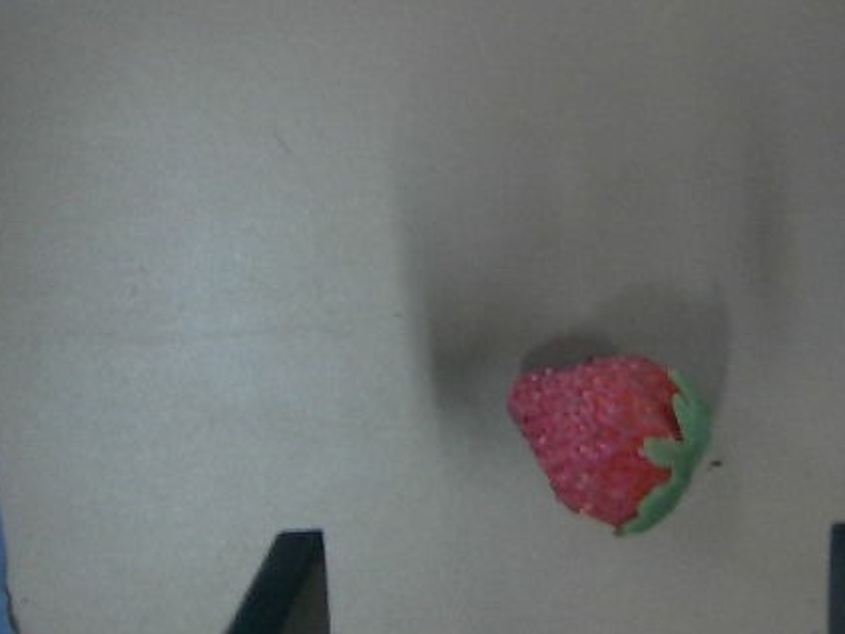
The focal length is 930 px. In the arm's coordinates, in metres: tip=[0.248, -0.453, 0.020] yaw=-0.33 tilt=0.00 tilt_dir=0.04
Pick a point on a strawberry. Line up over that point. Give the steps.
Strawberry: at (616, 425)
Where the gripper would land: (563, 490)
Error right in the picture ≈ 0.008 m
Error up in the picture ≈ 0.022 m
Picture right, in the arm's axes = (cos(yaw), sin(yaw)) = (cos(-0.33), sin(-0.33)) = (0.946, -0.324)
Picture up, in the arm's axes = (-sin(yaw), cos(yaw)) = (0.324, 0.946)
Move = error right * picture right + error up * picture up = 0.008 * (0.946, -0.324) + 0.022 * (0.324, 0.946) = (0.015, 0.018) m
Target = tip + move = (0.248, -0.453) + (0.015, 0.018) = (0.263, -0.435) m
Length of the move = sqrt(0.015^2 + 0.018^2) = 0.023 m
Lined up before the move (within 0.02 m)? 0.023 >= 0.02, so no
